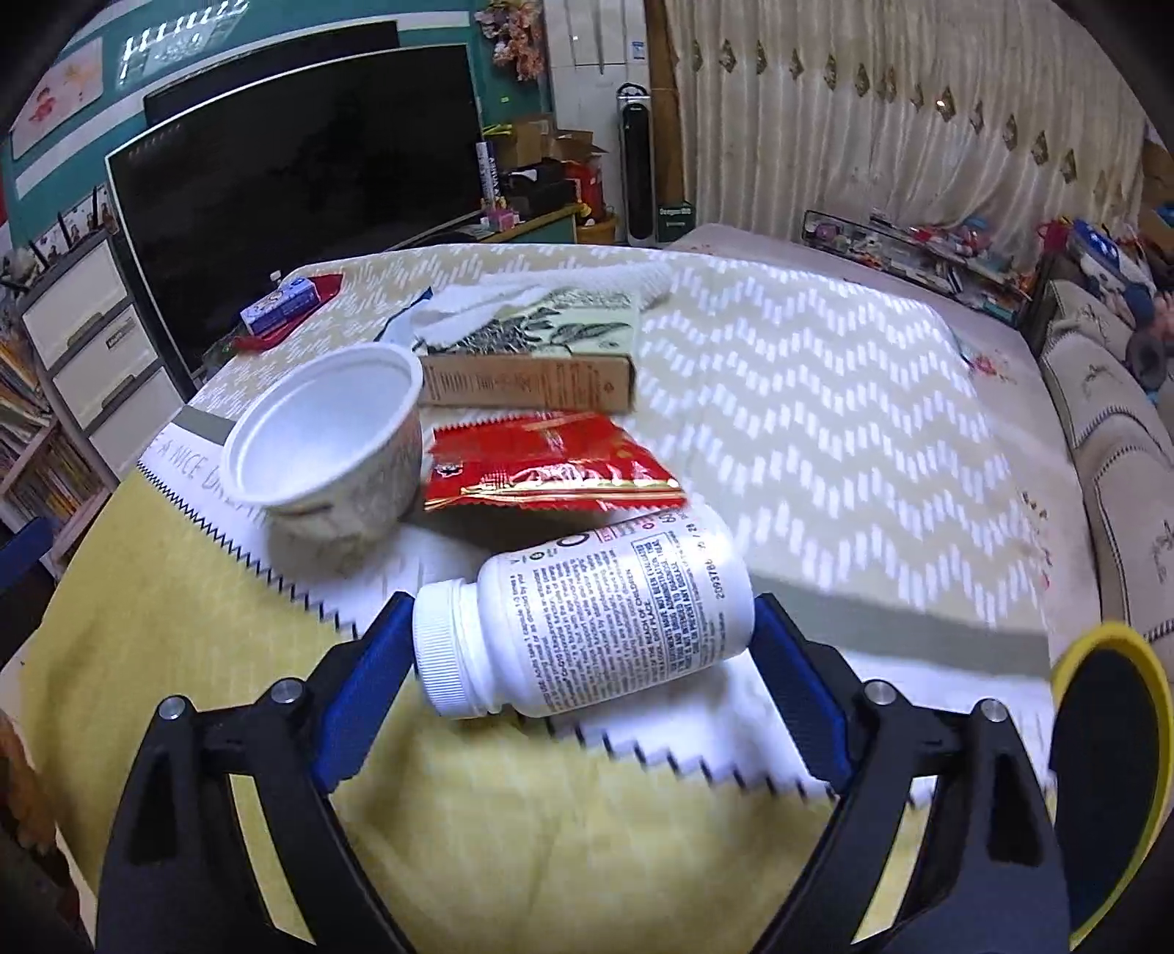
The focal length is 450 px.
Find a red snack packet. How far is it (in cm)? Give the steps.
Location: (540, 461)
Opposite edges: (433, 461), (656, 461)
Apparent span = 656 - 433 = 223 px
Physical span: about 6.7 cm
Distance from the camera = focal length * physical span / apparent span = 450 * 6.7 / 223 = 13.5 cm
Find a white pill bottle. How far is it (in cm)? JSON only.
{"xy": [613, 610], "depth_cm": 9.8}
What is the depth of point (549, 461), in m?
0.132
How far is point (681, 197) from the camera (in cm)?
220.0
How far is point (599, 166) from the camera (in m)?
1.855
